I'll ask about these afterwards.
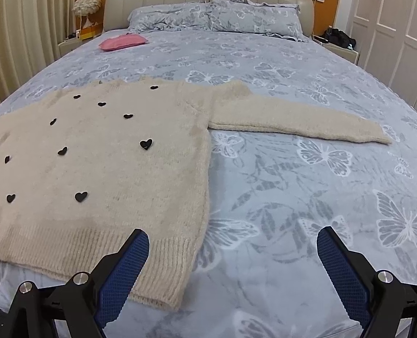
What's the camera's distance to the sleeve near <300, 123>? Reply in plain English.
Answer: The sleeve near <300, 123> is at a depth of 40.9 centimetres.
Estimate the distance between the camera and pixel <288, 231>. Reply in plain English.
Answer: The depth of pixel <288, 231> is 24.5 centimetres.
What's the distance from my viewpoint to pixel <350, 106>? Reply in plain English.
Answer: From where the picture was taken, pixel <350, 106> is about 51.8 centimetres away.
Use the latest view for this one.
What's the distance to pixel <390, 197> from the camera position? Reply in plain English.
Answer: Pixel <390, 197> lies at roughly 27.7 centimetres from the camera.
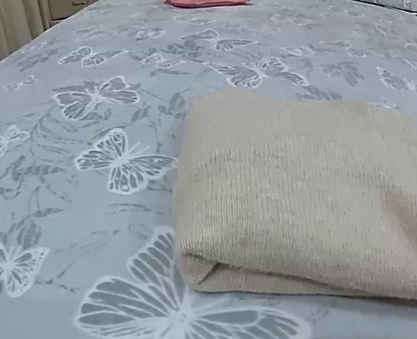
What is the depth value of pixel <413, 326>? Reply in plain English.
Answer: From the lens, pixel <413, 326> is about 22.9 centimetres away.
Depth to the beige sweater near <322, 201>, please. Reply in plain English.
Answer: By my estimate, the beige sweater near <322, 201> is 24.8 centimetres from the camera.
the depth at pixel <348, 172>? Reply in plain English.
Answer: In camera coordinates, pixel <348, 172> has a depth of 27.0 centimetres.
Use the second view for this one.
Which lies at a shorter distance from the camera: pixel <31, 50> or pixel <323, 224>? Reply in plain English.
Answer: The nearer to the camera, of pixel <31, 50> and pixel <323, 224>, is pixel <323, 224>.
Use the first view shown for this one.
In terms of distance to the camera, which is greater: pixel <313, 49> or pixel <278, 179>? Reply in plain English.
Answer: Between pixel <313, 49> and pixel <278, 179>, the more distant from the lens is pixel <313, 49>.
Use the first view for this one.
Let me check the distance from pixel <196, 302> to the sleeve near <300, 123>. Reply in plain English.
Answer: The 3D distance between pixel <196, 302> and the sleeve near <300, 123> comes to 36.7 centimetres.
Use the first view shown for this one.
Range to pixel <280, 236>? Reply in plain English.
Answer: The depth of pixel <280, 236> is 24.0 centimetres.
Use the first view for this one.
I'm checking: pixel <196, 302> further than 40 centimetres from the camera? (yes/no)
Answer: No.
